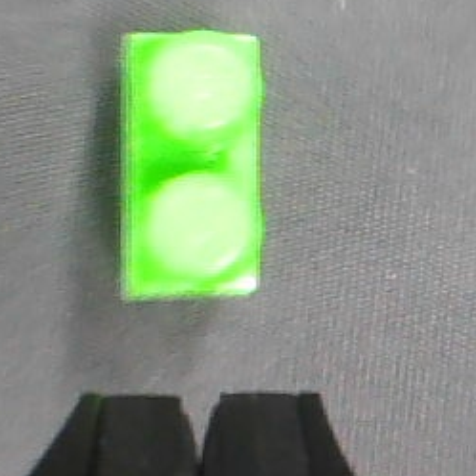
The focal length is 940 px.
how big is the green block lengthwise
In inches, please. 2.4 inches
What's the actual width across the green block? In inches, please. 1.3 inches
